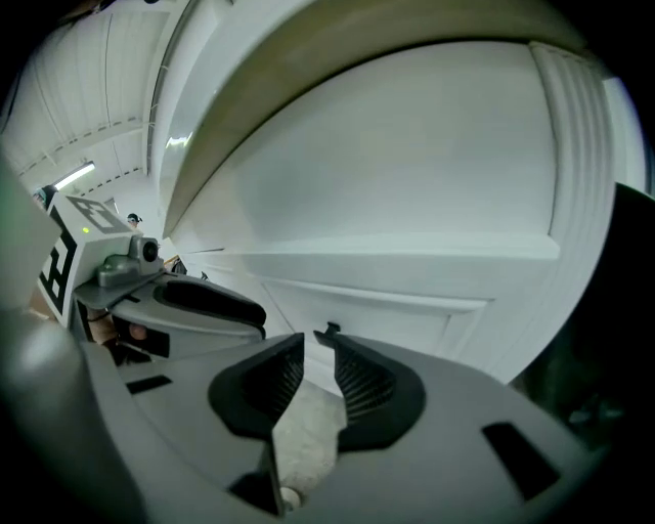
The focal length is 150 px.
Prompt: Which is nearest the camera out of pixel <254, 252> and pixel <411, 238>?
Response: pixel <411, 238>

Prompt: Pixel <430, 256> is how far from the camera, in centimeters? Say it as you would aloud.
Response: seven centimetres

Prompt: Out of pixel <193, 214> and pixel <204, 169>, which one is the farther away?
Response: pixel <193, 214>

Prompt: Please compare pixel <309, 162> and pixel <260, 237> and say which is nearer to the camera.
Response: pixel <309, 162>

